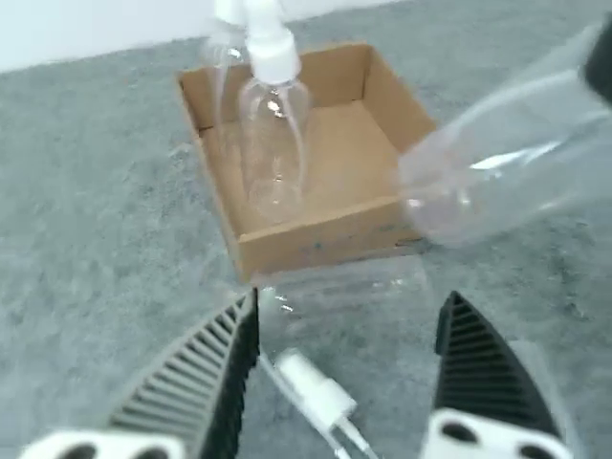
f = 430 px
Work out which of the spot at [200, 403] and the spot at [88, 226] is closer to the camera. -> The spot at [200, 403]
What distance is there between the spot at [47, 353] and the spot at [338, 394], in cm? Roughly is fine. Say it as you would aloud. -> Sixteen centimetres
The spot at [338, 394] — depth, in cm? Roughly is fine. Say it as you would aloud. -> Twenty-two centimetres
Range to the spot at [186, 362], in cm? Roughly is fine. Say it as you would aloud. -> Ten centimetres
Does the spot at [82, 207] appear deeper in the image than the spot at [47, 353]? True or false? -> True
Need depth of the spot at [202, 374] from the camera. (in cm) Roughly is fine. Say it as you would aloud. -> Nine centimetres
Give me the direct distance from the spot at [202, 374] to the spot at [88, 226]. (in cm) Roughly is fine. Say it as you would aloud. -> Twenty-four centimetres
